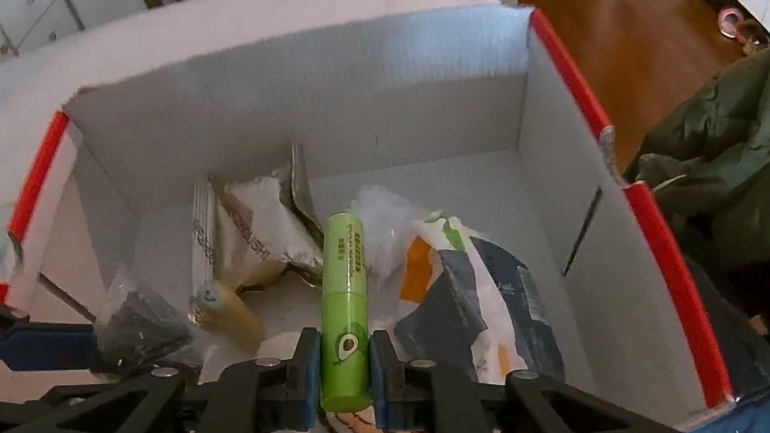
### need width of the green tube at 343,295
1.4 centimeters

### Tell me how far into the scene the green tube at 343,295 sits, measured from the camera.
15.0 centimeters

